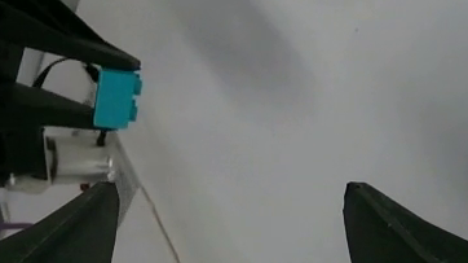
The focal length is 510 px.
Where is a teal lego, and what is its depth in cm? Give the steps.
Location: (119, 87)
Opposite edges: (113, 129), (121, 71)
Span in pixels = sqrt((121 - 113)^2 + (129 - 71)^2) = 59 px
Real span: about 3.3 cm
Depth = focal length * real span / span in pixels = 510 * 3.3 / 59 = 28.5 cm
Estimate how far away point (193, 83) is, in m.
0.566
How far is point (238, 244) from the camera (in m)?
0.495
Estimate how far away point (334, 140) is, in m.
0.410
